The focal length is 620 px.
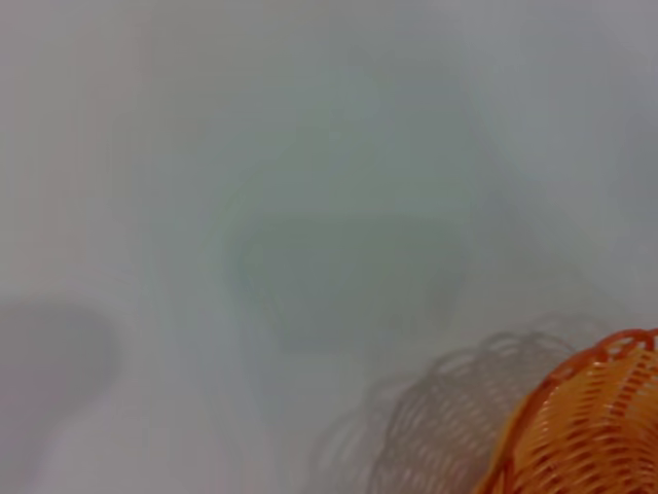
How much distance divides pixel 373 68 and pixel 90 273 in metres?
0.17

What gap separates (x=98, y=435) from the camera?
0.17 meters

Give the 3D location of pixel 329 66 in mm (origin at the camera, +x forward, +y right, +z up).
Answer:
(279, 3, 82)

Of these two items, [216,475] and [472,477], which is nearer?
[216,475]

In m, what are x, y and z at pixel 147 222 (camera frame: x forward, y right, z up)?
(0.202, -0.056, 0.009)

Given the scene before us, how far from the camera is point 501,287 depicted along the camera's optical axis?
276 mm

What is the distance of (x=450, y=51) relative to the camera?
0.34 metres

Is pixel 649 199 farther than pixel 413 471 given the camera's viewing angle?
Yes

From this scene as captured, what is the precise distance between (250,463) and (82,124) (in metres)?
0.12

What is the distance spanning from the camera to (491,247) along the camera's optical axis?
284 millimetres

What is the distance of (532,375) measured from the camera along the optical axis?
264 mm

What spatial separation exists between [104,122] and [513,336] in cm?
18.2

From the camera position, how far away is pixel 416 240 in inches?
10.30

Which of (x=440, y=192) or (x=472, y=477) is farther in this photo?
(x=440, y=192)

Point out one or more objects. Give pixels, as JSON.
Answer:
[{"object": "basket", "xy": [591, 432]}]

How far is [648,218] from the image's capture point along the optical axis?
0.37 m

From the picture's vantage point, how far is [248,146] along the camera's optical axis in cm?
23.7

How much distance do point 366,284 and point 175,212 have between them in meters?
0.08
